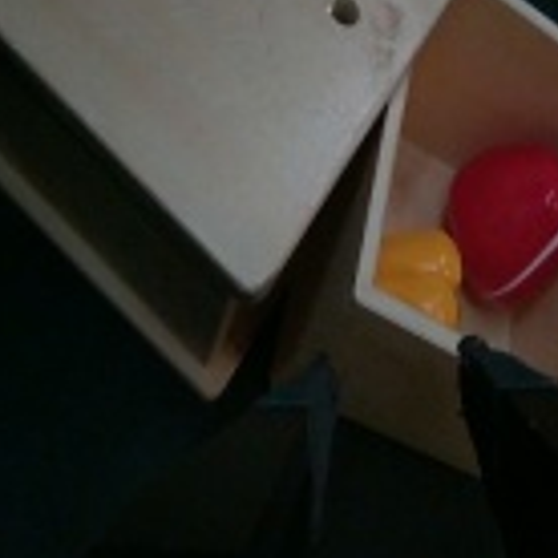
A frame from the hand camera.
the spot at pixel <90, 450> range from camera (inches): 9.2
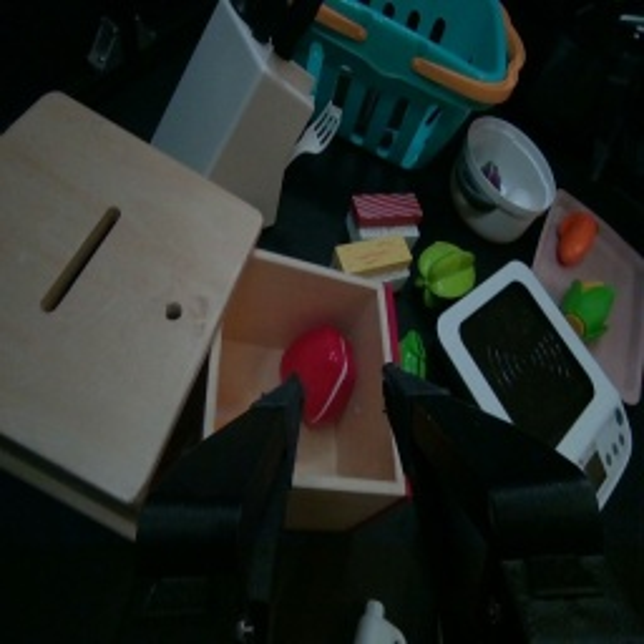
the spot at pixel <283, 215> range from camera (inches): 14.1
